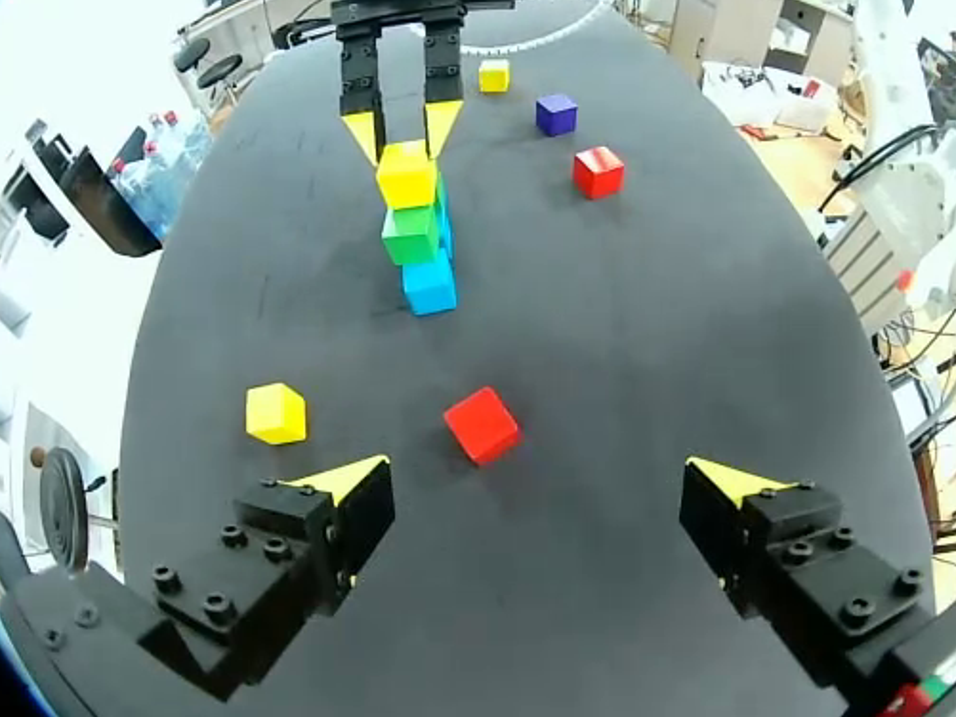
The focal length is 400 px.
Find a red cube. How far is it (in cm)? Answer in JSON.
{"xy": [481, 422], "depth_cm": 20.5}
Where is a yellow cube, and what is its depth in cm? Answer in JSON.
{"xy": [273, 405], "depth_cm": 20.5}
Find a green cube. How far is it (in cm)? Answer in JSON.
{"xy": [409, 233], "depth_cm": 23.0}
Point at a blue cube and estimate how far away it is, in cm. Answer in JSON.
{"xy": [558, 109], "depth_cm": 34.4}
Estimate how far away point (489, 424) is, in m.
0.20
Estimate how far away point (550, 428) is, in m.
0.23
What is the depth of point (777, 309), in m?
0.28
